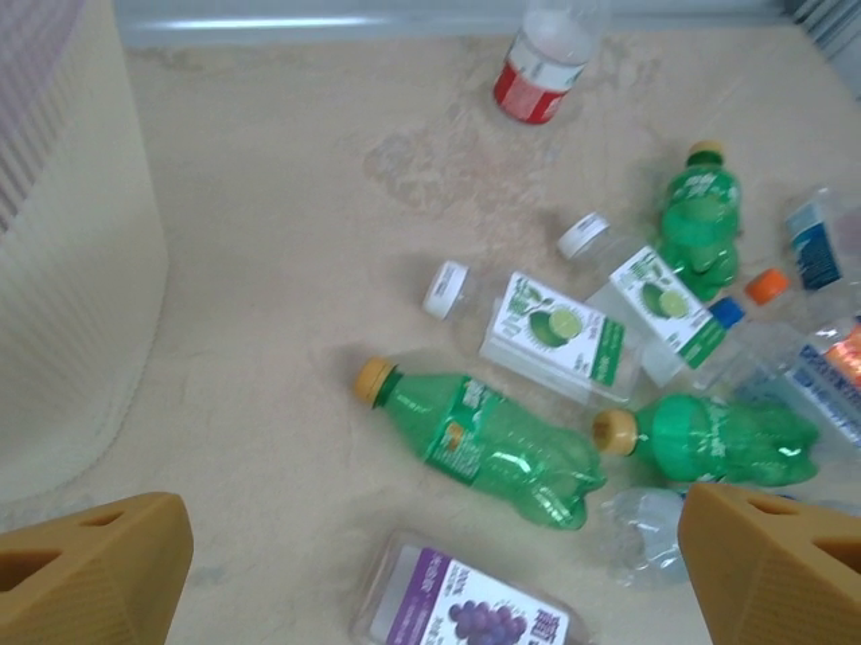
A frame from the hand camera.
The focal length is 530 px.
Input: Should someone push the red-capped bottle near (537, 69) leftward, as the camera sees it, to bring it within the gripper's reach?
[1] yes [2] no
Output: 1
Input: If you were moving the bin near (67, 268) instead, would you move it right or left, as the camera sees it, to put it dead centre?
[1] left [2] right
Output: 2
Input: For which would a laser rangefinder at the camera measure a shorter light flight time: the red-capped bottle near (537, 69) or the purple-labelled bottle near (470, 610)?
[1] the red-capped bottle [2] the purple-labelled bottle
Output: 2
